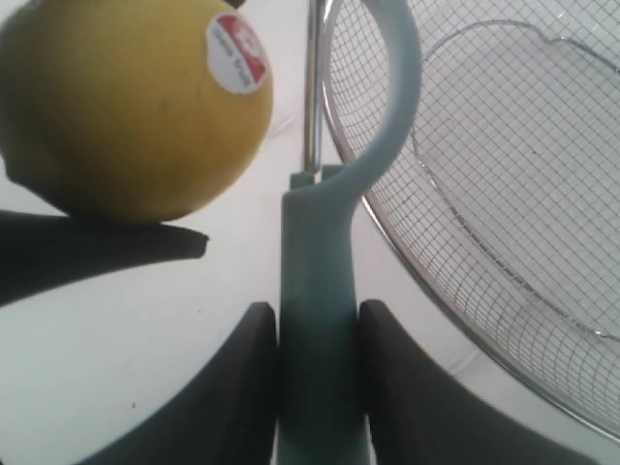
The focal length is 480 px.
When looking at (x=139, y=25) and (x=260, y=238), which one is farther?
(x=260, y=238)

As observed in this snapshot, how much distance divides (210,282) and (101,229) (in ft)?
0.636

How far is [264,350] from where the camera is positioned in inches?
3.83

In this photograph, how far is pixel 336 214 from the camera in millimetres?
109

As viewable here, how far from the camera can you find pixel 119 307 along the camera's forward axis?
0.293m

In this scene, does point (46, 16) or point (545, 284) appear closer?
point (46, 16)

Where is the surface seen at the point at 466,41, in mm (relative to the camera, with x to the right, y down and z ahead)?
(96, -105, 295)

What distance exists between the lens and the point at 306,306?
10.2 cm

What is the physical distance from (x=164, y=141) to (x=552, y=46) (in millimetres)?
274

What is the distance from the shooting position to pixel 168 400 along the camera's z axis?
74mm

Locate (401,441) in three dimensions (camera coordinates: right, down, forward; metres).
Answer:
(0.014, 0.035, 0.074)

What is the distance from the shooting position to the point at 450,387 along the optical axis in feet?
0.261

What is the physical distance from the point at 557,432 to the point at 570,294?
0.075m

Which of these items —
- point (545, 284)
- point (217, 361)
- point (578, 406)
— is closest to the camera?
point (217, 361)

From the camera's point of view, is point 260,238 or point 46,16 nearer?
point 46,16

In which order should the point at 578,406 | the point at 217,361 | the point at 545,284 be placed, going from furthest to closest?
the point at 545,284, the point at 578,406, the point at 217,361

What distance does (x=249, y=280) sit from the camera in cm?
28.8

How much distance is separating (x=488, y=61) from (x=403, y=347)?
249mm

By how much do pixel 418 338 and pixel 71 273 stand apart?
219 mm

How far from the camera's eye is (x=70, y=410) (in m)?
0.287

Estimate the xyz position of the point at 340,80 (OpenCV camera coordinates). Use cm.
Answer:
(1.8, -7.9, 28.7)

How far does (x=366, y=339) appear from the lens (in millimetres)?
102

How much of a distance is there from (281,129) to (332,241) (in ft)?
0.664
